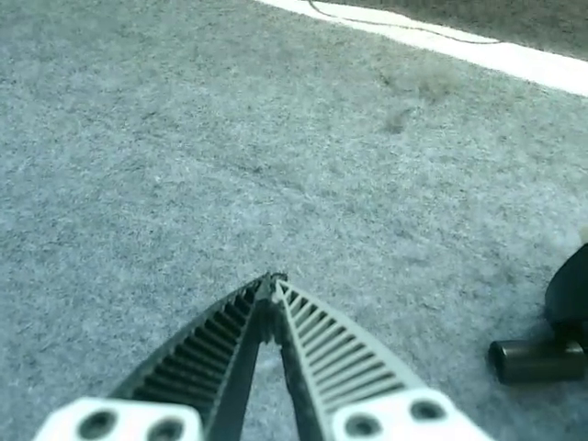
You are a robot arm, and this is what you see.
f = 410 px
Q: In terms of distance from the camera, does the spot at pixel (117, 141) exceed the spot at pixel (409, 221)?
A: yes
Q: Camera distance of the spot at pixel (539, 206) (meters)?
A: 0.236 m
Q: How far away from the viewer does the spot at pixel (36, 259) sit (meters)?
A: 0.223 m
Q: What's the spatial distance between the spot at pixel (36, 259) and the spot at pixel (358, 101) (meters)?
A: 0.218 m
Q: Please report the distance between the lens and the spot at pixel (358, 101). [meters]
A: 0.283 m
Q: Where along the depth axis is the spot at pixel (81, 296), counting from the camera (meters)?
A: 0.211 m
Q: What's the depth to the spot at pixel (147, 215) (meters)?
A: 0.237 m
